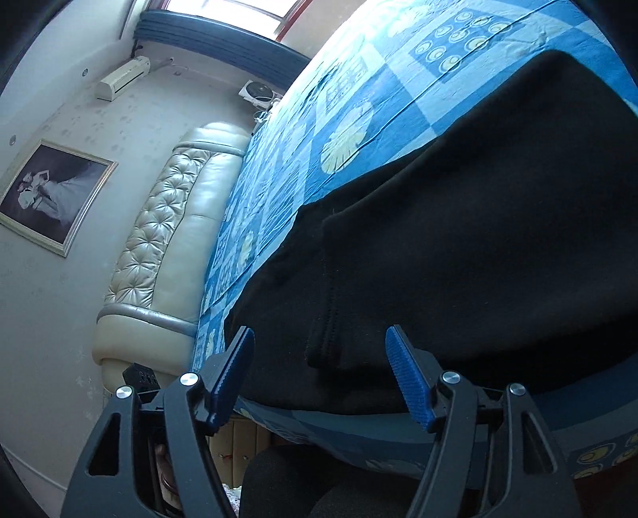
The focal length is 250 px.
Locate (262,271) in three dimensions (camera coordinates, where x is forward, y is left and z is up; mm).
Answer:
(348, 85, -5)

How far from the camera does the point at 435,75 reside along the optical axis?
7.18 inches

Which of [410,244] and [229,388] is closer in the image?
[229,388]

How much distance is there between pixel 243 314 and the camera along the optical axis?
36.7cm

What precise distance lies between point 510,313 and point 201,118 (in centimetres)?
265.6

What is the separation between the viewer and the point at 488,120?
0.091m

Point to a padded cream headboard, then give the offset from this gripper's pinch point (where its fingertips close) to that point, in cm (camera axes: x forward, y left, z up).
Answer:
[167,223], offset (104.6, 87.4, 28.8)

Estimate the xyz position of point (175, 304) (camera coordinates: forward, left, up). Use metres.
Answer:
(1.006, 0.696, -0.173)

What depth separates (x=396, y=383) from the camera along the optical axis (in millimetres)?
128

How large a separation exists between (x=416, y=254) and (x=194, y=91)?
3.053 meters

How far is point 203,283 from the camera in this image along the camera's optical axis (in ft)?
3.687

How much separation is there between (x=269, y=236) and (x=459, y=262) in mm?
407

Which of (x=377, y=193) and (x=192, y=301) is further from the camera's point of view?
(x=192, y=301)

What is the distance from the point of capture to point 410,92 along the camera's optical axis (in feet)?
0.707

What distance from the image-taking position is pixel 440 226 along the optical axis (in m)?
0.122

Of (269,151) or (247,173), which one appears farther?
(247,173)

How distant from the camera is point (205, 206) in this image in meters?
1.282

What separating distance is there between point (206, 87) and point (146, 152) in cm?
132.4
